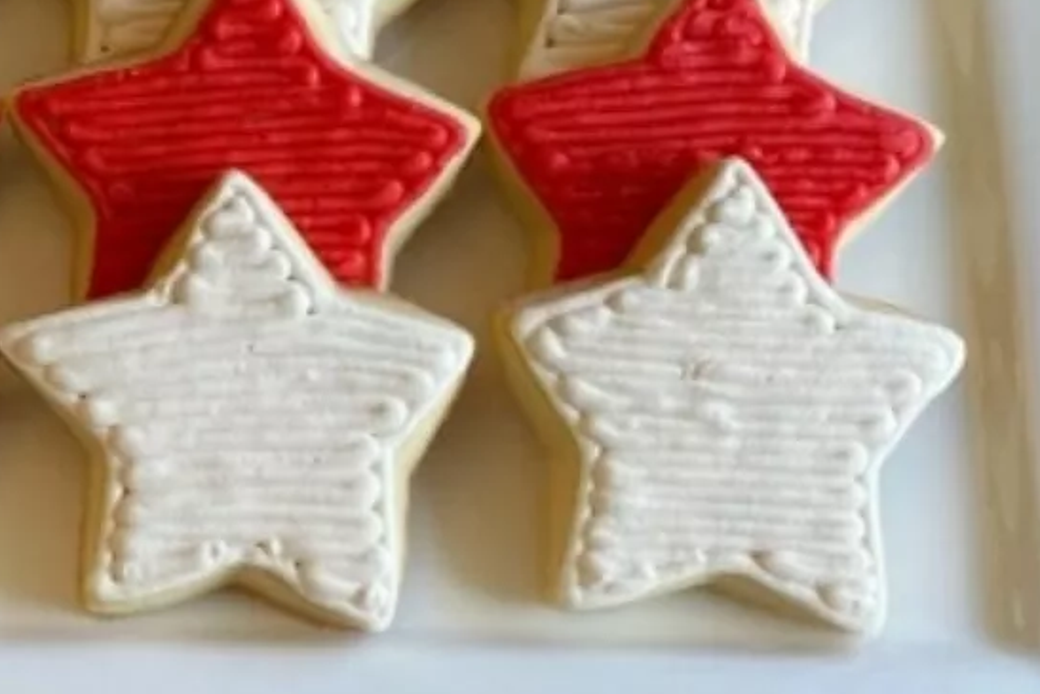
Width across the white star cookie at pixel (248, 419), please. Use cm. Round it. Digits only. 7
What's the as-the-crow-flies distance from the white star cookie at pixel (248, 419) to the red star cookie at pixel (246, 124)? Use cm. Round it. Digits only. 5
Along the viewing direction, how far away is the red star cookie at pixel (246, 124)? Use cm. Round it. Digits only. 62
